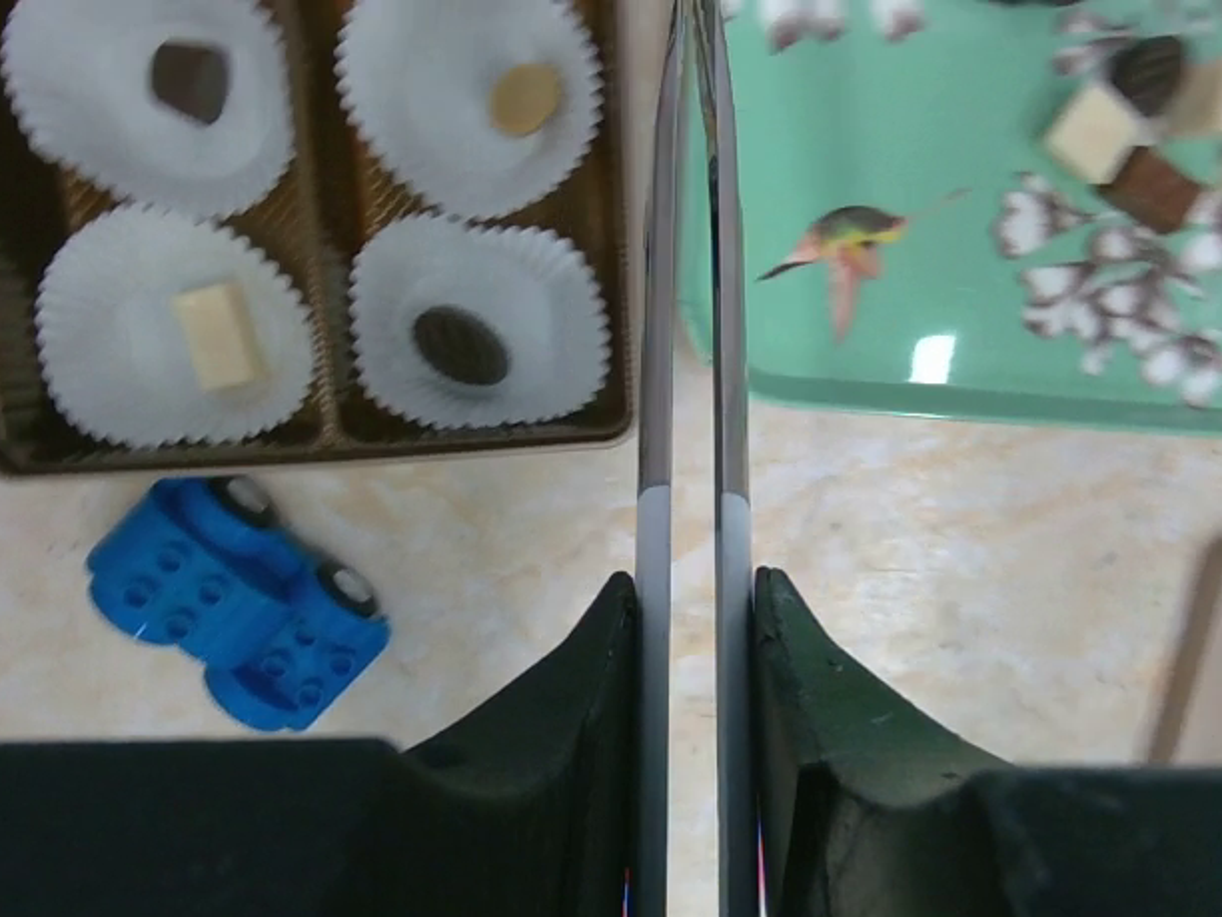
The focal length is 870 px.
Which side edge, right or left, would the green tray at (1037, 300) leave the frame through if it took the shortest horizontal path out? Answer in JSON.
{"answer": "right"}
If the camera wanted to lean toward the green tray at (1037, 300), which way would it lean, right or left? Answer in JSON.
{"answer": "right"}
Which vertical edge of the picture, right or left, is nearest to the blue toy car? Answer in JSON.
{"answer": "left"}
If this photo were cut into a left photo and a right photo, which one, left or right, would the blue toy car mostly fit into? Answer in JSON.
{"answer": "left"}
